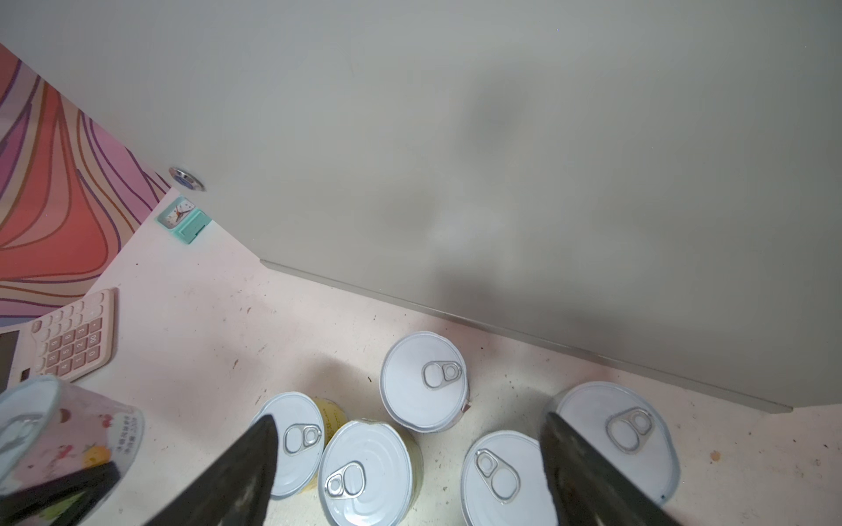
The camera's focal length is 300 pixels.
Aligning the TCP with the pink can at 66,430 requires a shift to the left.
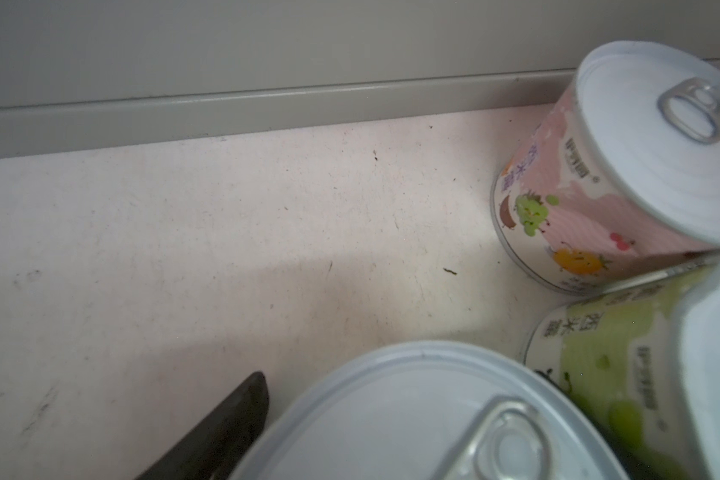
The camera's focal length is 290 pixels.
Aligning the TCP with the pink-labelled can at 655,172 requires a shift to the right.
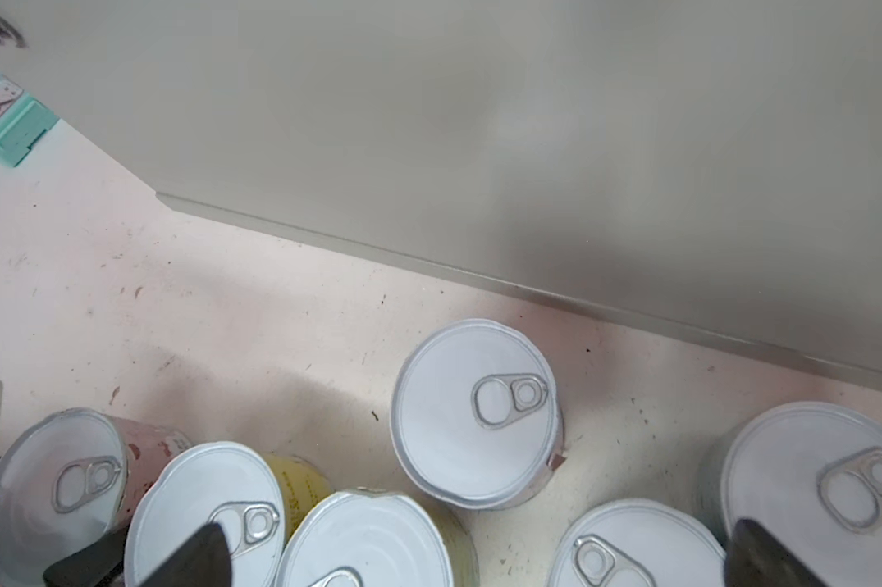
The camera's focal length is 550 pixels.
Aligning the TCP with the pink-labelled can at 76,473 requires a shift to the left.
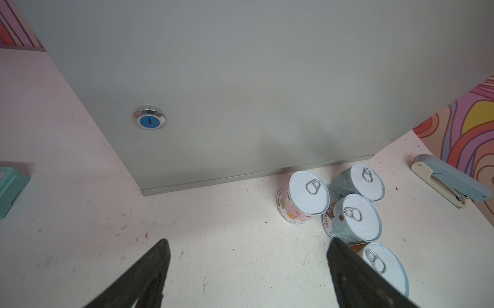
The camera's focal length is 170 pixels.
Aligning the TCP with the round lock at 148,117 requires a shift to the left.
